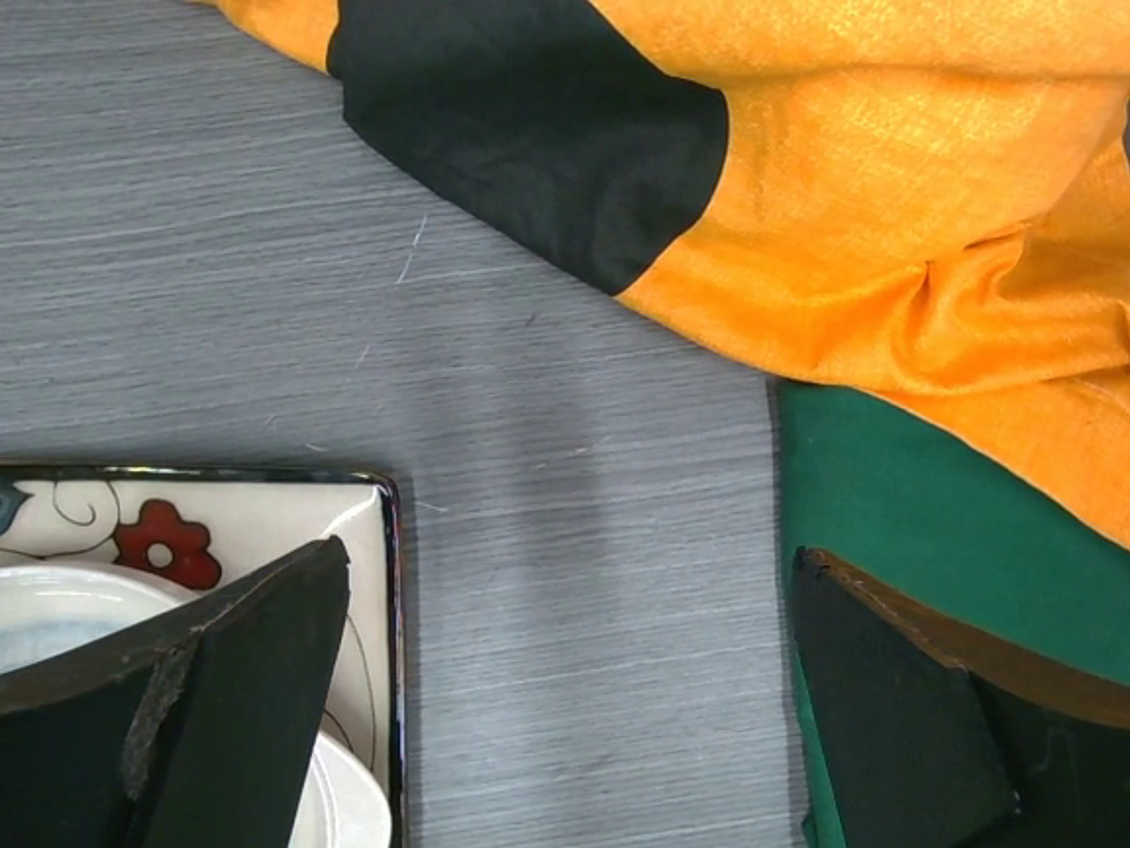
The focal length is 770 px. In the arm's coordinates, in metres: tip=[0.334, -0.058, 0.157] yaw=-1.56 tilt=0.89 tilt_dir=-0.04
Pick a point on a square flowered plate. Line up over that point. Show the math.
Square flowered plate: at (199, 529)
Spot straight below the gripper: (549, 522)
Error right in the image: about -0.123 m
Error up in the image: about -0.002 m
Image right, in the arm's axes = (cos(yaw), sin(yaw)) = (cos(-1.56), sin(-1.56)) = (0.011, -1.000)
Image up, in the arm's axes = (-sin(yaw), cos(yaw)) = (1.000, 0.011)
Move = error right * image right + error up * image up = -0.123 * (0.011, -1.000) + (-0.002) * (1.000, 0.011) = (-0.003, 0.123) m
Target = tip + move = (0.334, -0.058) + (-0.003, 0.123) = (0.331, 0.065) m
Distance to move = sqrt((-0.003)^2 + 0.123^2) = 0.123 m
Lined up already (within 0.02 m)? 0.123 >= 0.02, so no
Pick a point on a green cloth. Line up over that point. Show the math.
Green cloth: at (883, 491)
Spot straight below the gripper: (549, 522)
Error right in the image: about 0.120 m
Error up in the image: about 0.013 m
Image right, in the arm's axes = (cos(yaw), sin(yaw)) = (cos(-1.56), sin(-1.56)) = (0.011, -1.000)
Image up, in the arm's axes = (-sin(yaw), cos(yaw)) = (1.000, 0.011)
Move = error right * image right + error up * image up = 0.120 * (0.011, -1.000) + 0.013 * (1.000, 0.011) = (0.014, -0.120) m
Target = tip + move = (0.334, -0.058) + (0.014, -0.120) = (0.348, -0.178) m
Distance to move = sqrt(0.014^2 + (-0.120)^2) = 0.121 m
Lined up already (within 0.02 m)? 0.121 >= 0.02, so no
